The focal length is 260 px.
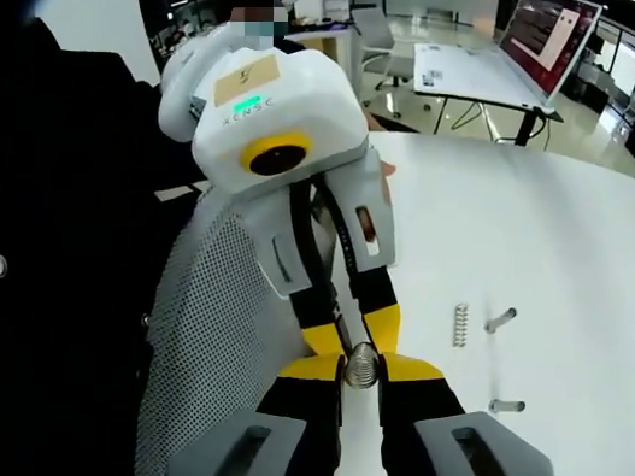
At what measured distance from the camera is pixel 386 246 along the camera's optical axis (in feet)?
0.431

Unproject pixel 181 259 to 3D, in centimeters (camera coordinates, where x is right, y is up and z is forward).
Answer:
(-11.2, -1.7, 18.8)

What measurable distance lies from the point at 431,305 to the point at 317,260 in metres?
0.202

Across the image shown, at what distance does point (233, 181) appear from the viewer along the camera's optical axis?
0.329ft

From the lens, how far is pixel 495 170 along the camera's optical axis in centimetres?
38.9

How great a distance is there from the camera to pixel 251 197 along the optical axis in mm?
131

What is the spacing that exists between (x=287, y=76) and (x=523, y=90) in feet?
1.607

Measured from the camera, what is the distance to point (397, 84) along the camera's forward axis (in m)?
2.043

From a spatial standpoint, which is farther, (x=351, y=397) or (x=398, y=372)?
(x=351, y=397)

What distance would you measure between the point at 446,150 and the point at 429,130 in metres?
1.624

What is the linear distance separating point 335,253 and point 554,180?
0.491 meters

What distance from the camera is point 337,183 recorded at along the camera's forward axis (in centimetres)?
13.1

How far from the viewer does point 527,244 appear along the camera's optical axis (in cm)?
29.3

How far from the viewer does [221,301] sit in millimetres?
214

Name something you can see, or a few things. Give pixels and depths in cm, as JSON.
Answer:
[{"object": "pin", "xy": [501, 318], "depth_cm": 20.9}, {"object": "loose spring", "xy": [462, 324], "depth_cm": 25.3}]

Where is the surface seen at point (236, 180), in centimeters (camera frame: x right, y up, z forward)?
(-3.4, 2.4, 10.0)

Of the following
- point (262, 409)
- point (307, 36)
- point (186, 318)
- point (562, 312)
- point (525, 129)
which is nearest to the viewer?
point (262, 409)

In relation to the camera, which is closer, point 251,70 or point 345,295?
point 251,70
